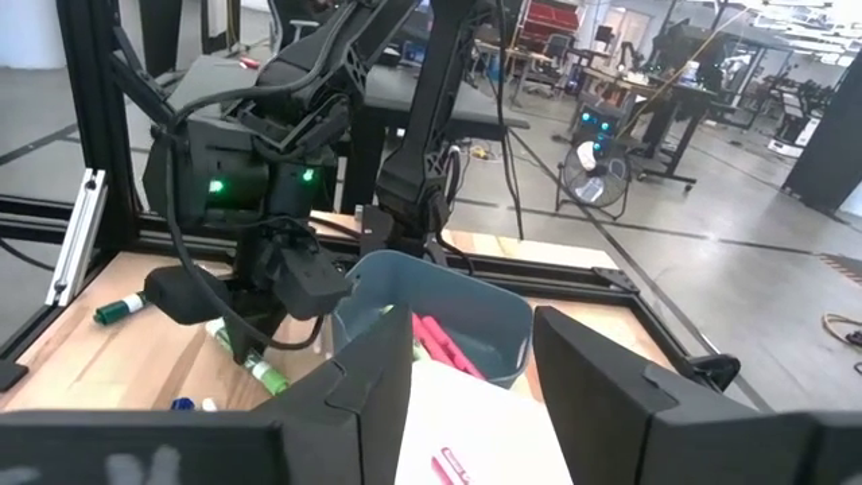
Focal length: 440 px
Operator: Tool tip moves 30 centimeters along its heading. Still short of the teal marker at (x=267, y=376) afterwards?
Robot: No
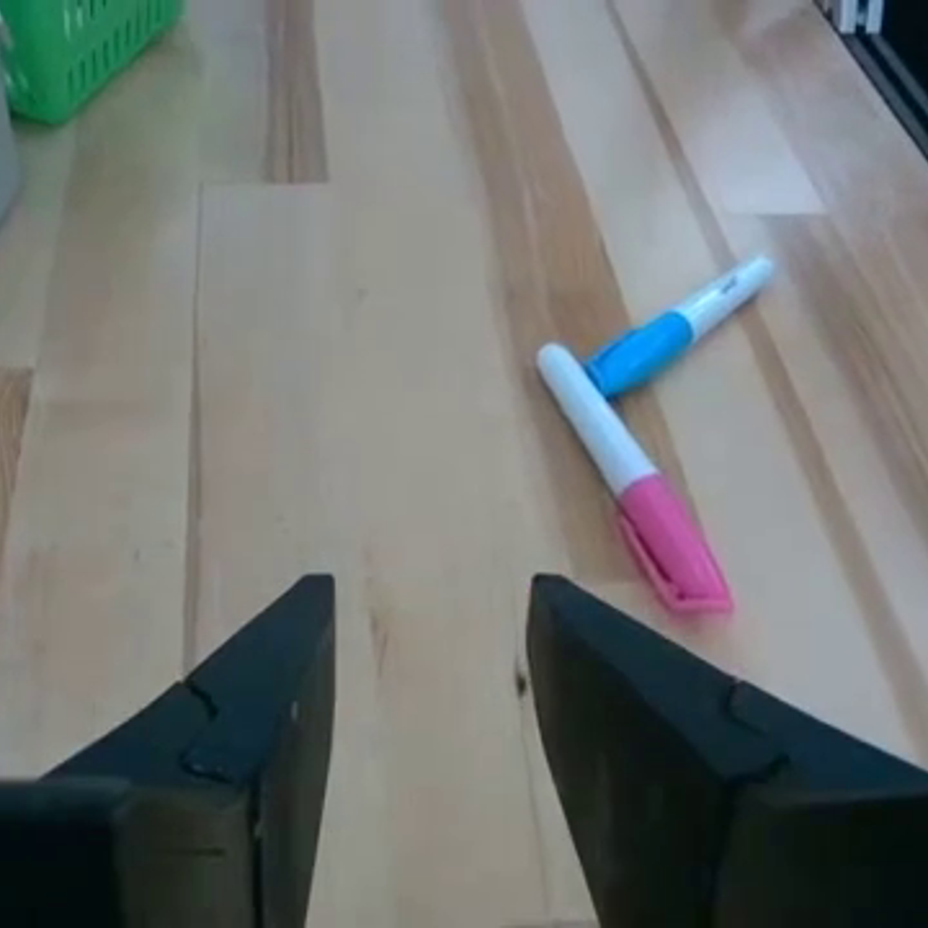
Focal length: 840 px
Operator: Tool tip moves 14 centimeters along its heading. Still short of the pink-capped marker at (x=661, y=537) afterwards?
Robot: No
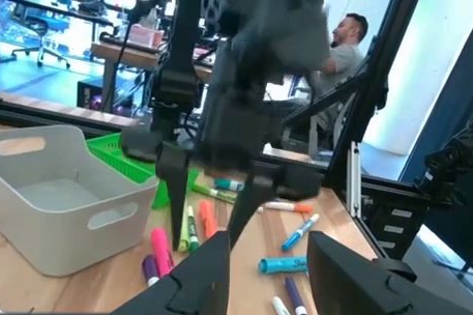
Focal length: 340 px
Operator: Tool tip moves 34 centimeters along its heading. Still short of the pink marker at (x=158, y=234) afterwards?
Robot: No
